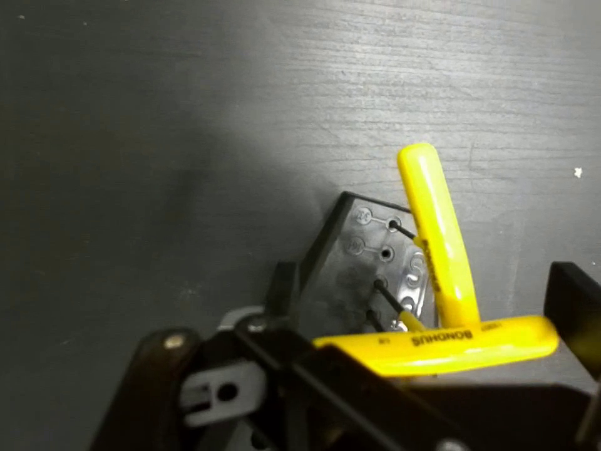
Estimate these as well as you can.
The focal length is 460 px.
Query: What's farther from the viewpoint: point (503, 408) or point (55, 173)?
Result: point (55, 173)
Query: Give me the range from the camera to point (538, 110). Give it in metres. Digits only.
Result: 0.255
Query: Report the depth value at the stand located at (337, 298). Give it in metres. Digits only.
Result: 0.234
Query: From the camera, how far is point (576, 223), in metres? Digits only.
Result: 0.264
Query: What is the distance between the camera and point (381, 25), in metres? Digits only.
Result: 0.246
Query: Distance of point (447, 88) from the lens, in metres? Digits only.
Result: 0.251
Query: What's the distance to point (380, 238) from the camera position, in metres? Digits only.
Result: 0.236
